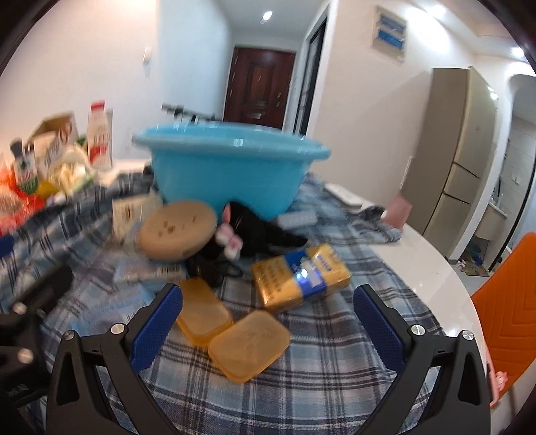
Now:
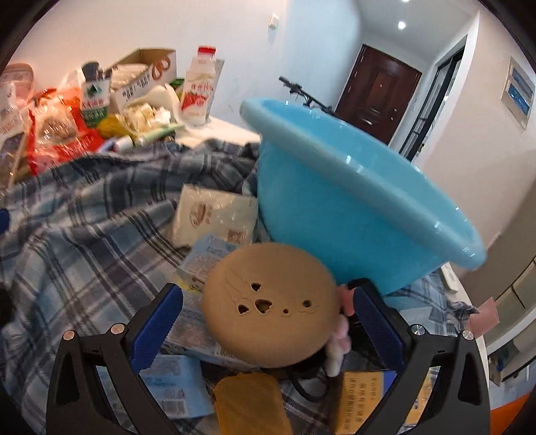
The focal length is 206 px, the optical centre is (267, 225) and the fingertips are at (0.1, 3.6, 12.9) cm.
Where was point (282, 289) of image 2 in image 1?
[180, 218]
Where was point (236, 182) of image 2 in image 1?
[144, 192]
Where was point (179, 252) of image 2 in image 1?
[121, 243]
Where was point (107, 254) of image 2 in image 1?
[78, 265]
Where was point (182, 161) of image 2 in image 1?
[106, 192]
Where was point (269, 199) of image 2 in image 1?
[166, 186]
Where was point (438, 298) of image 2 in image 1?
[333, 211]
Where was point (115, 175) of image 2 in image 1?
[67, 213]
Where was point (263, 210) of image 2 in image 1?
[165, 196]
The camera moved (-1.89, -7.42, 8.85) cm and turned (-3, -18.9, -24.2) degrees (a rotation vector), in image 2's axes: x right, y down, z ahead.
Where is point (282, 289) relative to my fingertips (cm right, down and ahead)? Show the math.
Match in image 1: (180, 218)
Lens distortion: small
With the camera's turn undone = (180, 218) rotated by (3, 18.9, 24.2) degrees = (262, 189)
Parallax in y = 189 − 289 = -100 px
Pixels from centre = 189 − 225 = -36 px
Depth = (focal length × move down − pixels from centre × move ahead) ÷ parallax = (206 × (-7.42) − (-36) × 8.85) ÷ (-100) = (-1528.52 − (-318.6)) ÷ (-100) = -1209.92 ÷ (-100) = 12.1 cm
Right of the camera = (x − centre x) × depth ÷ focal length = (282 − 267) × 12.1 ÷ 206 = 0.9 cm
Down from the camera = (y − centre y) × depth ÷ focal length = (289 − 225) × 12.1 ÷ 206 = 3.8 cm
From the fingertips = (right, down, depth) − fingertips = (0.9, 3.8, 12.1) − (0.1, 3.6, 12.9) = (0.8, 0.2, -0.8) cm
Between the fingers? yes
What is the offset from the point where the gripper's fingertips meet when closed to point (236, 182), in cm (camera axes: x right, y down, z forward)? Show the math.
Match in image 1: (144, 192)
Lens distortion: too large to triangulate
Depth ≈ 24.2 cm
Right of the camera ≈ -3.8 cm
Down from the camera ≈ -5.2 cm
From the fingertips = (right, down, depth) − fingertips = (-3.8, -5.2, 24.2) − (0.1, 3.6, 12.9) = (-3.9, -8.8, 11.3) cm
Between the fingers? no
